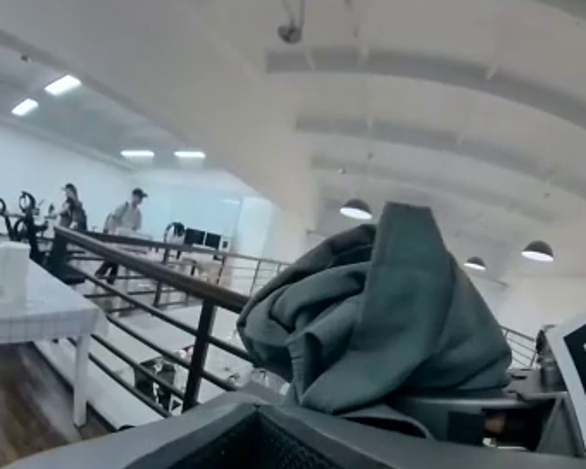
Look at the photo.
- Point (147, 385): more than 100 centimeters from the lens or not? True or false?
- True
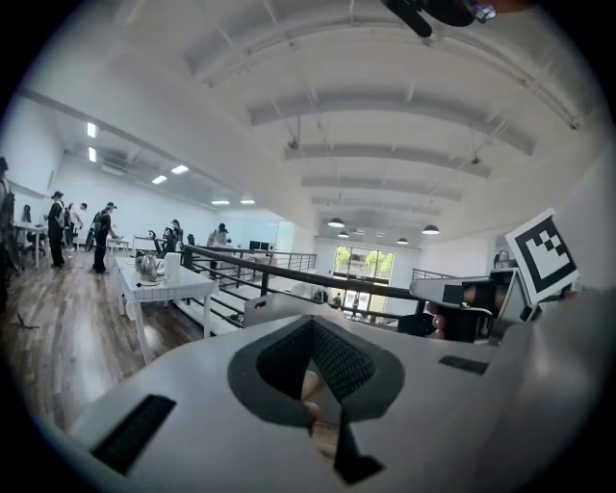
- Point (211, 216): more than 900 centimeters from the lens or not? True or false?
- False
